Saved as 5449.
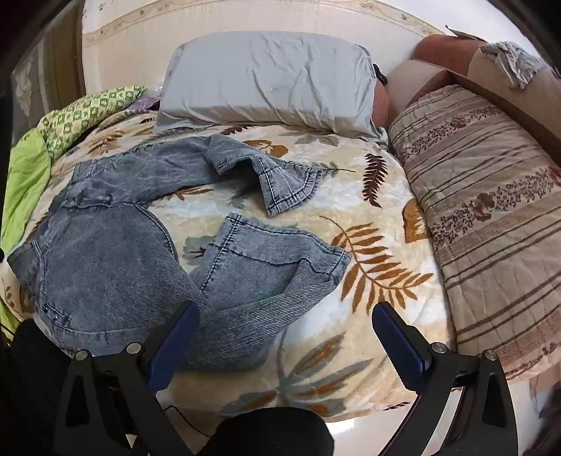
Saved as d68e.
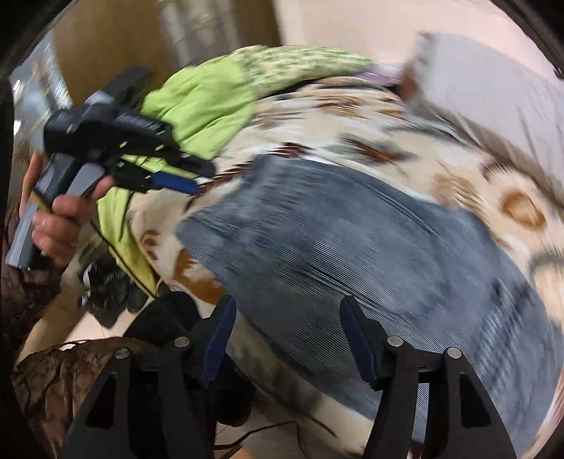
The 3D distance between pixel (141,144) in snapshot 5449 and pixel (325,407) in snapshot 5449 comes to 616 mm.
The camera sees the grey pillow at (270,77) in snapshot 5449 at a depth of 464 mm.
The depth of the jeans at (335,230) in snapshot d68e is 187 mm.
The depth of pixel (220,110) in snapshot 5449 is 482 mm.
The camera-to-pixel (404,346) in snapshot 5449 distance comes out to 74 mm.
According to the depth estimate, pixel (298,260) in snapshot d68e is 179 mm from the camera.
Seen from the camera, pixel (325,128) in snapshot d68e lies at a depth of 387 mm.
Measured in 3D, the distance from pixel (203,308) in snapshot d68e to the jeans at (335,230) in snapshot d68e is 159 mm.
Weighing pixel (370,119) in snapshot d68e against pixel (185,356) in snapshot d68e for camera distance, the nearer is pixel (185,356) in snapshot d68e.
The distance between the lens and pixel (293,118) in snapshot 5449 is 498 mm.
